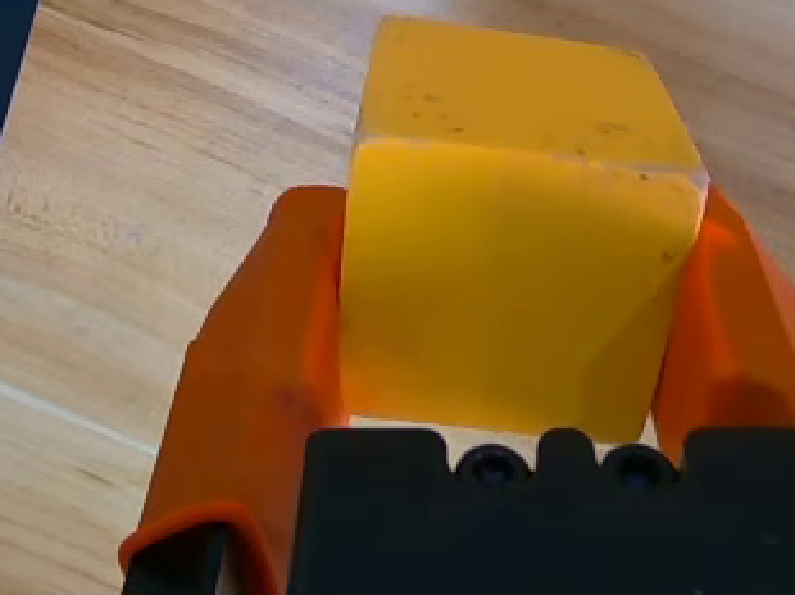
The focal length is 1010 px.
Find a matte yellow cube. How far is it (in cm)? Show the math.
Pixel: (529, 183)
Endpoints: (346, 211), (687, 254)
Size in pixels = √((687 − 346)² + (254 − 211)²) = 344 px
Actual size ≈ 4.2 cm
Distance = focal length × actual size ÷ size in pixels = 1010 × 4.2 ÷ 344 = 12.3 cm
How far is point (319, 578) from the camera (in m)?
0.07
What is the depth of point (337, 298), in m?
0.13
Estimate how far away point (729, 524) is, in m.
0.07
